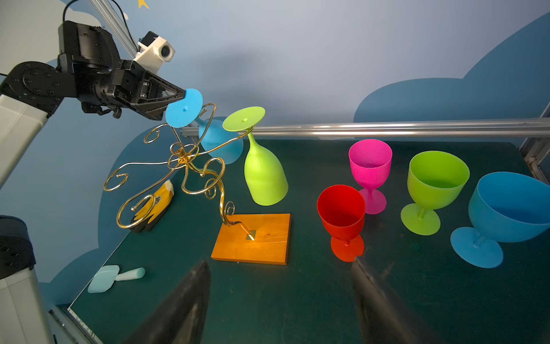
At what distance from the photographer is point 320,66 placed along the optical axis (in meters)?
0.562

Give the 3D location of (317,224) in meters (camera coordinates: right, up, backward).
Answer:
(0.108, -0.166, -0.515)

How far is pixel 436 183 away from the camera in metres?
0.382

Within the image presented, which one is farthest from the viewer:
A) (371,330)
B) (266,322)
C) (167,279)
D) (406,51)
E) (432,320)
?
(167,279)

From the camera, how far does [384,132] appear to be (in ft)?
1.871

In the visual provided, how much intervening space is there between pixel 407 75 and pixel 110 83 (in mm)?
649

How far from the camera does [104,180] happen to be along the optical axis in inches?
27.88

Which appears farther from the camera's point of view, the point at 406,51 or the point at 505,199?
the point at 406,51

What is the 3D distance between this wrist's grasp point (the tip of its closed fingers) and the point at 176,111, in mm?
322

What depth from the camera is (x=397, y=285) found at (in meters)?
0.380

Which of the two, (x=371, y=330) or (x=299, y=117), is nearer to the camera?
(x=371, y=330)

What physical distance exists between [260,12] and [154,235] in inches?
29.39

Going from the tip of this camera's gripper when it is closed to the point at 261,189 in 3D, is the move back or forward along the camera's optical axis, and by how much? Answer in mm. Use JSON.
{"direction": "forward", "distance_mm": 270}

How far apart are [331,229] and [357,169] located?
135 millimetres

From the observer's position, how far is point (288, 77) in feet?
2.034

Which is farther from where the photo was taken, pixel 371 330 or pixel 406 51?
pixel 406 51

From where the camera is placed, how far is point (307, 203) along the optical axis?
22.36 inches

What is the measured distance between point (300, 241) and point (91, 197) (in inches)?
29.11

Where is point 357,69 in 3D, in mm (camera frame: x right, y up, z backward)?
(221, 229, -533)

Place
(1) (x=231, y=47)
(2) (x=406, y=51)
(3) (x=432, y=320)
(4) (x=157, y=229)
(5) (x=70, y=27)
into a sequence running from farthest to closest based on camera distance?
(4) (x=157, y=229) → (1) (x=231, y=47) → (2) (x=406, y=51) → (3) (x=432, y=320) → (5) (x=70, y=27)

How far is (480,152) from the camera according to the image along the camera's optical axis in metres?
0.512

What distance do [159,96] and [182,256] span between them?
0.448 meters

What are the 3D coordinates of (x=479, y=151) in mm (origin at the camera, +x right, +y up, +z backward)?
(541, 16, -515)

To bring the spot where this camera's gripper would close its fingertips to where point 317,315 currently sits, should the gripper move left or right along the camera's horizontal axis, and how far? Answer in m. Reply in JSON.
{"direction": "right", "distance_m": 0.082}

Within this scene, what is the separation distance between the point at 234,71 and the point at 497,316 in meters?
0.816

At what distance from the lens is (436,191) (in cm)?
32.6

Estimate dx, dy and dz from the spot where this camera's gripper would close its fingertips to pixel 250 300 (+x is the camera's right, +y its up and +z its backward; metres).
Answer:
(-0.061, -0.256, -0.348)
